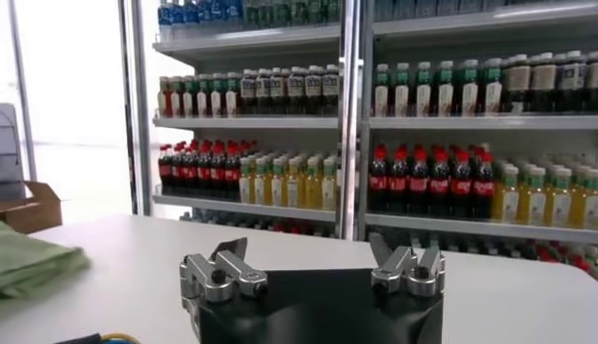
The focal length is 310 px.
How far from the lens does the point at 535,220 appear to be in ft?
3.280

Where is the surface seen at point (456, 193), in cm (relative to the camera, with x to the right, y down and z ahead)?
(53.1, 6.0, 106.5)

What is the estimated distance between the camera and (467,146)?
52.01 inches

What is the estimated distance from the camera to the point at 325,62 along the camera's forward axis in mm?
1404

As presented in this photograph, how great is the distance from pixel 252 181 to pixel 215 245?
63.5 centimetres

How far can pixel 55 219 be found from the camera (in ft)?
7.977

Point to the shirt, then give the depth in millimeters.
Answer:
[33,262], 532 millimeters

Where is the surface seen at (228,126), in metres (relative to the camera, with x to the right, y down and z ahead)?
(-0.313, -0.207, 1.312)

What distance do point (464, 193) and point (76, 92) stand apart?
277.7 cm

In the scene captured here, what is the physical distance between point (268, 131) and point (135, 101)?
121.9cm

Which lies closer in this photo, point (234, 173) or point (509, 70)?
point (509, 70)

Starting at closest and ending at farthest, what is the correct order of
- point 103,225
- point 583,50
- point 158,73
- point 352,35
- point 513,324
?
point 513,324
point 103,225
point 352,35
point 583,50
point 158,73

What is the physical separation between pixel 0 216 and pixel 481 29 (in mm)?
3021

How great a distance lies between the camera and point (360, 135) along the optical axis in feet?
3.447

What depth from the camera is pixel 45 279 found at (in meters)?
0.537

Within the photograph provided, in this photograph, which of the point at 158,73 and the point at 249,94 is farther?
the point at 158,73

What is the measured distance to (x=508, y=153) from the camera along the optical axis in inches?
50.58

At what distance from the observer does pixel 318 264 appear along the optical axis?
0.595 metres
